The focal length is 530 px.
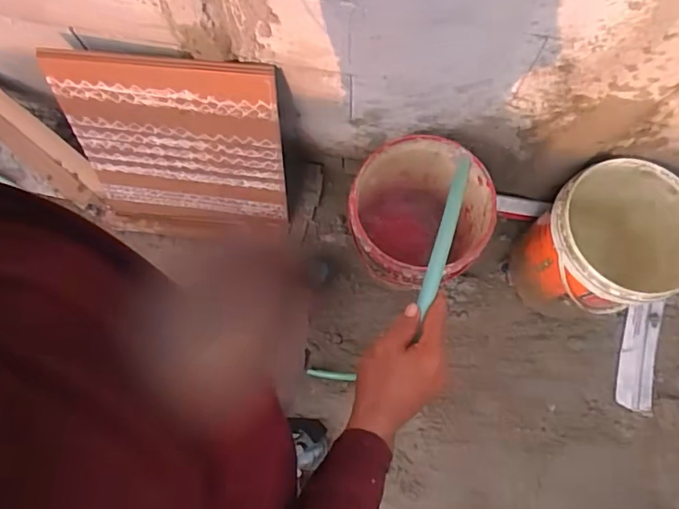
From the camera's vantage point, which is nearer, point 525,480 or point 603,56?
point 603,56

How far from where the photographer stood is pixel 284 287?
1.488m

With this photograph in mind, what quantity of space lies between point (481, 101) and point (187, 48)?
0.618 metres

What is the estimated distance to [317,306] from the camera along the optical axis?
1.472m

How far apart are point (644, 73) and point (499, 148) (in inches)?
16.89

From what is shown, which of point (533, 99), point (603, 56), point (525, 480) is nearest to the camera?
point (603, 56)

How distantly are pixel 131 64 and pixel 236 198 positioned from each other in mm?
457

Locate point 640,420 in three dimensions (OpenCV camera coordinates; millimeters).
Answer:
(813, 449, 1430)

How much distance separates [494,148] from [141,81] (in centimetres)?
82.8

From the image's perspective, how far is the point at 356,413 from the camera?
52.2cm

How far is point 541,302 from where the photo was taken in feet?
4.867

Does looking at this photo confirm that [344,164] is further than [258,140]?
Yes

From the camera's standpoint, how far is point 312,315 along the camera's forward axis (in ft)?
4.808

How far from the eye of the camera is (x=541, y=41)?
891mm

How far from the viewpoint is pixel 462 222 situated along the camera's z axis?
1379mm

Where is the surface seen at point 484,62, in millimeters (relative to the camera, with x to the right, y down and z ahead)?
(268, -354, 973)

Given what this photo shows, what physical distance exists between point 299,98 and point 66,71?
49.4cm

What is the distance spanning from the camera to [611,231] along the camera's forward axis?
129.8cm

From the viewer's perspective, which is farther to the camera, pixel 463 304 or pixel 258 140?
pixel 463 304

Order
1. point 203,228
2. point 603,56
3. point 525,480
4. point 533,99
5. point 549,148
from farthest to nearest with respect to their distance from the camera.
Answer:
1. point 203,228
2. point 525,480
3. point 549,148
4. point 533,99
5. point 603,56

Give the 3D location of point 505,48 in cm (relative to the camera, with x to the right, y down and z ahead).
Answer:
(28.9, -36.1, 92.4)

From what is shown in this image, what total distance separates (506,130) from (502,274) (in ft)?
1.519

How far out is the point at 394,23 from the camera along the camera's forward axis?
90.8 centimetres
